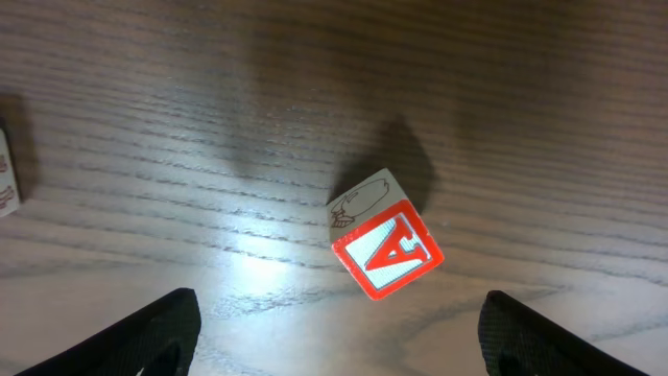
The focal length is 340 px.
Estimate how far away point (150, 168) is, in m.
0.13
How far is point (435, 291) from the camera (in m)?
0.16
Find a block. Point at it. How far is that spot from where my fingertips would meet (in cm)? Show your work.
Where the fingertips would meet: at (332, 308), depth: about 9.5 cm
Block: at (386, 249), depth: about 11.4 cm
Forward = object depth - fingertip depth = 11.4 - 9.5 = 1.9 cm
Right of the fingertips: about 1.8 cm
Down from the fingertips: about -1.3 cm
Distance = sqrt(forward^2 + right^2 + down^2) = sqrt(1.9^2 + 1.8^2 + (-1.3)^2) = 2.9 cm
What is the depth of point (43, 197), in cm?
12.7
